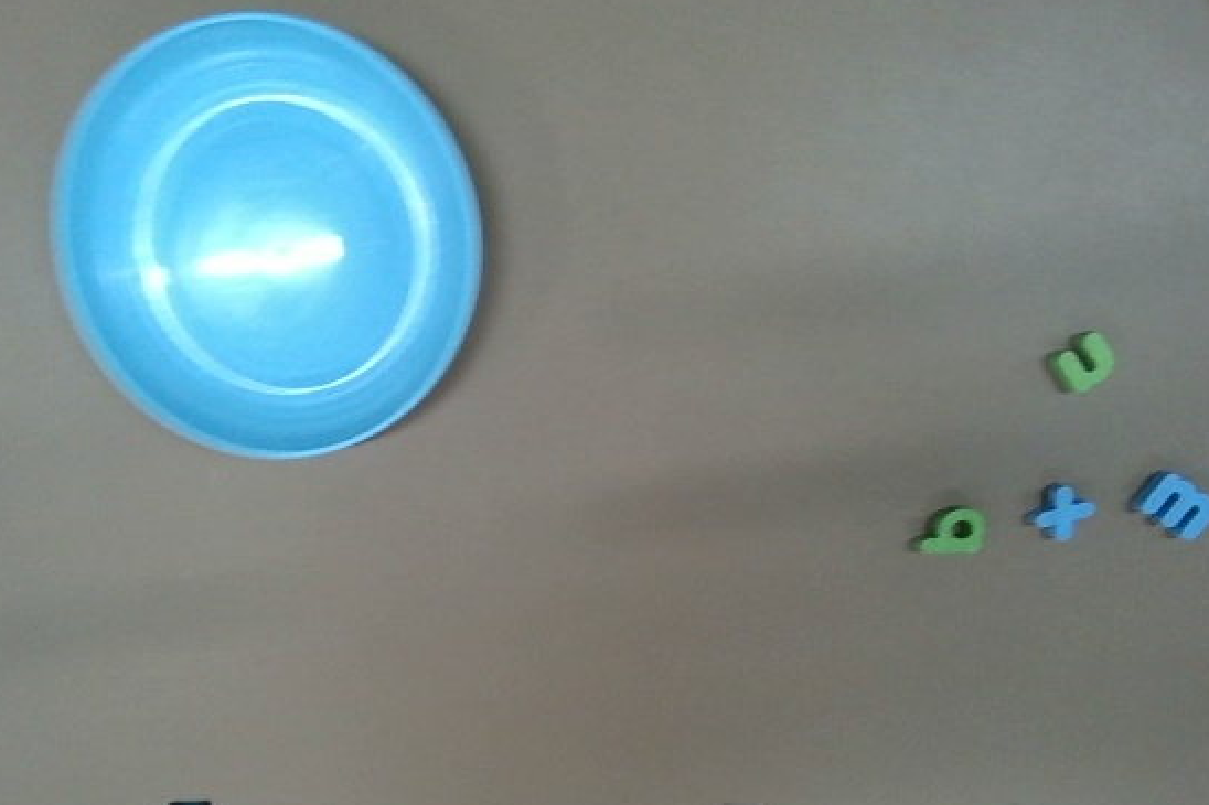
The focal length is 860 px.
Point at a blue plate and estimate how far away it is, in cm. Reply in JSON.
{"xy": [265, 212], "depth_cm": 41.6}
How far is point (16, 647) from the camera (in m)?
0.488
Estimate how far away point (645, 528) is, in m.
0.461
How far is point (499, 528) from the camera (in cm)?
46.2
